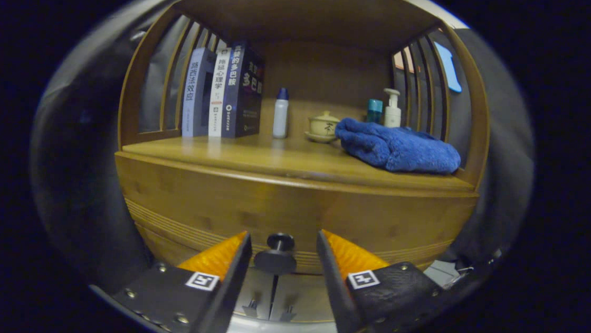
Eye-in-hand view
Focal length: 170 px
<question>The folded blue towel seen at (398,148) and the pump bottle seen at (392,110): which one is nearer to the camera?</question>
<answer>folded blue towel</answer>
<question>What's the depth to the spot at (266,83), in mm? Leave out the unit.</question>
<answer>454</answer>
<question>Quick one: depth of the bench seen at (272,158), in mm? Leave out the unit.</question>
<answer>184</answer>
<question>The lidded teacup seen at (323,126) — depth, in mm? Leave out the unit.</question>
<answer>366</answer>
